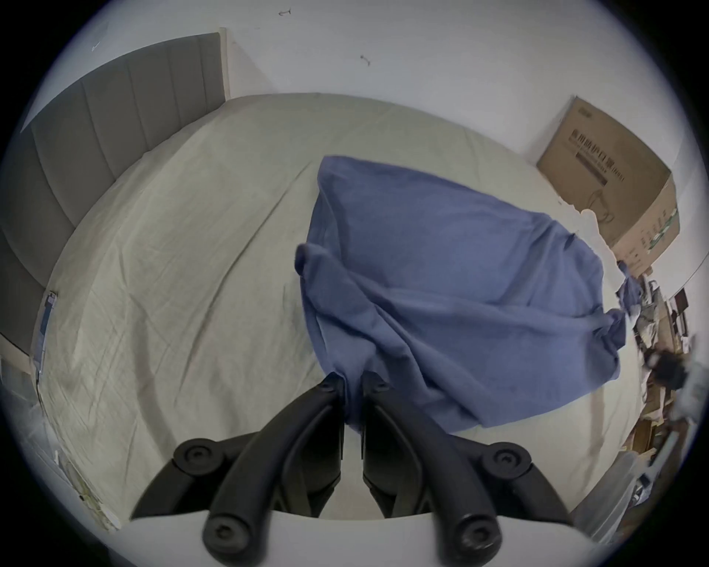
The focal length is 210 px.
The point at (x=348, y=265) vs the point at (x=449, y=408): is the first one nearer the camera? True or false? False.
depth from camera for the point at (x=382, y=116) 46.4 centimetres.
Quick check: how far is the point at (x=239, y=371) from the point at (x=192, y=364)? 4.3 centimetres.
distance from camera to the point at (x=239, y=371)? 13.2 centimetres.
